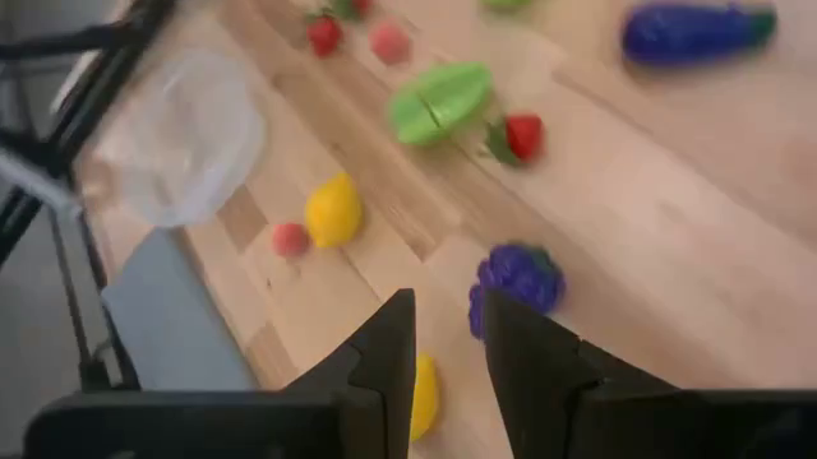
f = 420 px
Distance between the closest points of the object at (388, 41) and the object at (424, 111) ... 0.06 metres
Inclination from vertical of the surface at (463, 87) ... 63 degrees
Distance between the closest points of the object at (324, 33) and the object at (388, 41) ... 0.03 metres
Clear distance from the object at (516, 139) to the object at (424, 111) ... 0.02 metres
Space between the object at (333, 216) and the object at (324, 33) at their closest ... 0.14 metres
